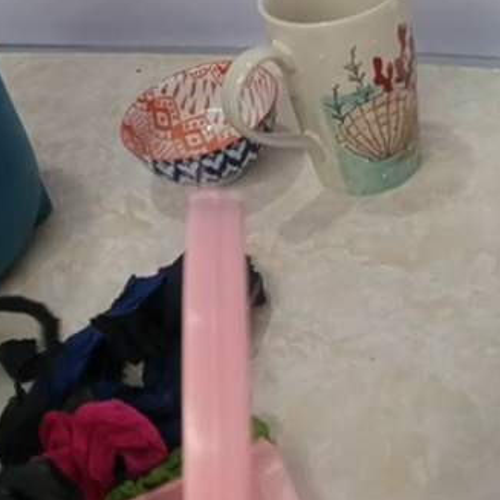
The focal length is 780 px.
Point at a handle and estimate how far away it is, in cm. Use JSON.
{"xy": [214, 266], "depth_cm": 14.1}
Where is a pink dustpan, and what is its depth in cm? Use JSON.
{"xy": [231, 473], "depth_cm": 11.5}
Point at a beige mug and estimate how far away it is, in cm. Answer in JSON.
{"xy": [350, 126], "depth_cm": 47.5}
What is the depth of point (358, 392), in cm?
41.4
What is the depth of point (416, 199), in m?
0.504
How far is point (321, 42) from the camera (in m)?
0.432
